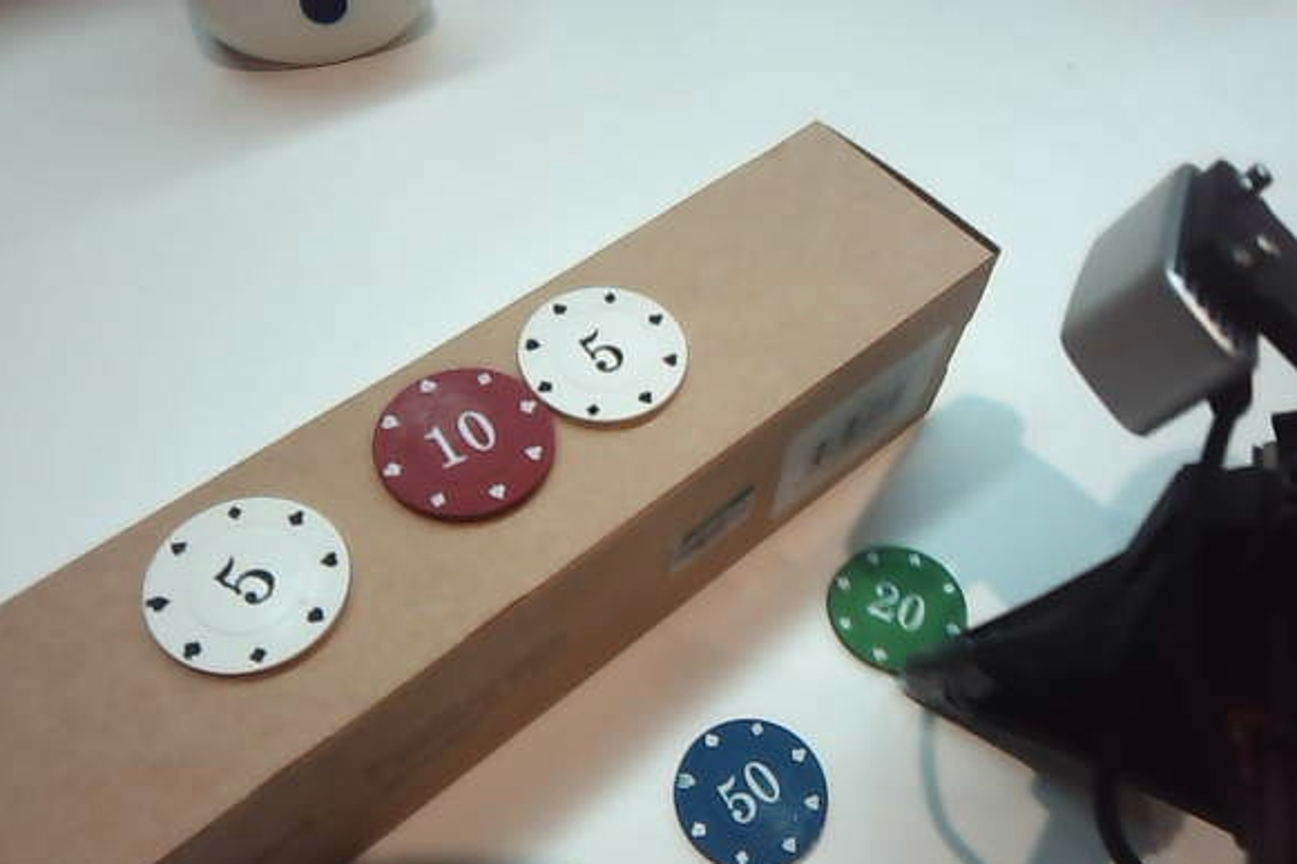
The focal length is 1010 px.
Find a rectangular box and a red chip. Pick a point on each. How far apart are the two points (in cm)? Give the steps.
Rectangular box: at (143, 804), depth ≈ 17.9 cm
Red chip: at (465, 440), depth ≈ 21.6 cm
Offset across the image ≈ 8.3 cm
Depth offset = 21.6 - 17.9 = 3.7 cm
Total distance = √(offset across the image² + depth offset²) = √(8.3² + 3.7²) = 9.1 cm
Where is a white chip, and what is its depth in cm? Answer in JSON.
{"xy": [246, 581], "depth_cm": 19.8}
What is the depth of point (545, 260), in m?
0.332
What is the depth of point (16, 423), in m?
0.290
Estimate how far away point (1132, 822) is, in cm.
25.7
